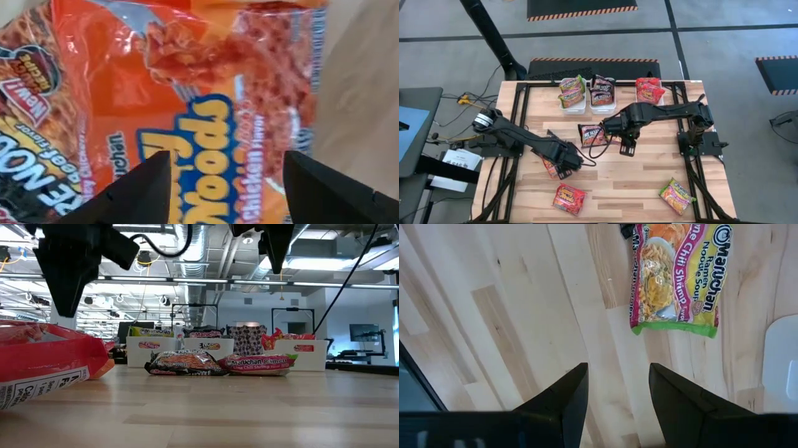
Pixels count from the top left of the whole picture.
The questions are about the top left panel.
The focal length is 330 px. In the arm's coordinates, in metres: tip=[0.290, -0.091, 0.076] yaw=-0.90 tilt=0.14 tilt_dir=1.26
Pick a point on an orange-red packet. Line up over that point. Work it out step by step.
Orange-red packet: pixel (194, 98)
Spot straight below the gripper: (226, 134)
Offset right in the image ~ -0.013 m
Offset up in the image ~ 0.017 m
Image right, in the arm's axes = (cos(yaw), sin(yaw)) = (cos(-0.90), sin(-0.90)) = (0.622, -0.783)
Image up, in the arm's axes = (-sin(yaw), cos(yaw)) = (0.783, 0.622)
Move = offset right * image right + offset up * image up = -0.013 * (0.622, -0.783) + 0.017 * (0.783, 0.622) = (0.005, 0.021) m
New position = tip + move = (0.290, -0.091) + (0.005, 0.021) = (0.295, -0.070) m
Length of the move = sqrt(0.005**2 + 0.021**2) = 0.022 m
Lined up before the move (within 0.02 m)? 0.022 >= 0.02, so no
